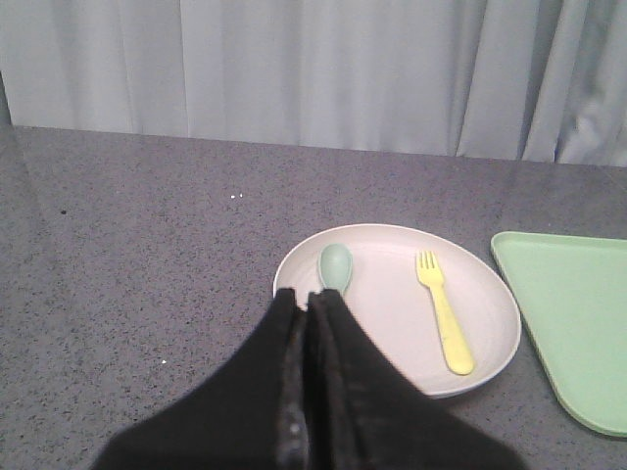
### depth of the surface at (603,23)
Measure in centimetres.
69.6 centimetres

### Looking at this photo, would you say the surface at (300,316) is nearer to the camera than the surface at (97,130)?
yes

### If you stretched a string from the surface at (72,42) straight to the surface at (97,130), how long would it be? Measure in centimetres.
14.2 centimetres

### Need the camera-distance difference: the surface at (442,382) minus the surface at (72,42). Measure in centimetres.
-32.4 centimetres

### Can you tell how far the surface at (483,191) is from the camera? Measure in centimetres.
70.0 centimetres

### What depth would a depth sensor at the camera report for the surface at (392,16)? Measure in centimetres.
69.3 centimetres

